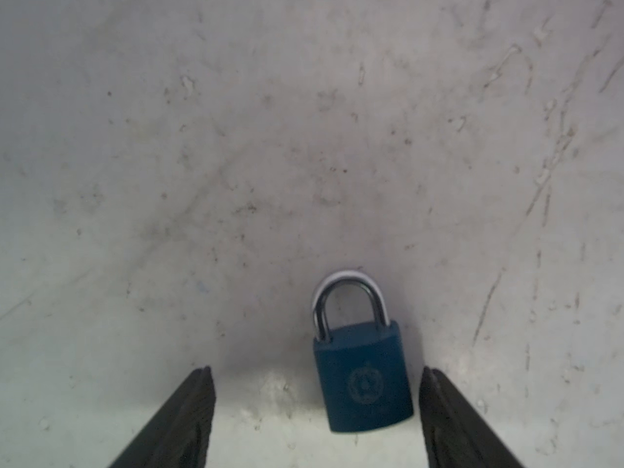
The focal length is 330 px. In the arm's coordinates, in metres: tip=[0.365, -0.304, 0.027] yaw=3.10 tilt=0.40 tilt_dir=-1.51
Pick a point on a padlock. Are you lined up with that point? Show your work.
Padlock: at (362, 380)
Where the gripper would land: (316, 393)
Gap right in the image ≈ 0.013 m
Gap up in the image ≈ 0.006 m
Image right, in the arm's axes = (cos(yaw), sin(yaw)) = (cos(3.10), sin(3.10)) = (-0.999, 0.042)
Image up, in the arm's axes = (-sin(yaw), cos(yaw)) = (-0.042, -0.999)
Move = gap right × image right + gap up × image up = 0.013 × (-0.999, 0.042) + 0.006 × (-0.042, -0.999) = (-0.013, -0.005) m
Target = tip + move = (0.365, -0.304) + (-0.013, -0.005) = (0.352, -0.309) m
Distance to move = √((-0.013)² + (-0.005)²) = 0.014 m
Lined up (within 0.02 m)? 0.014 < 0.02, so yes
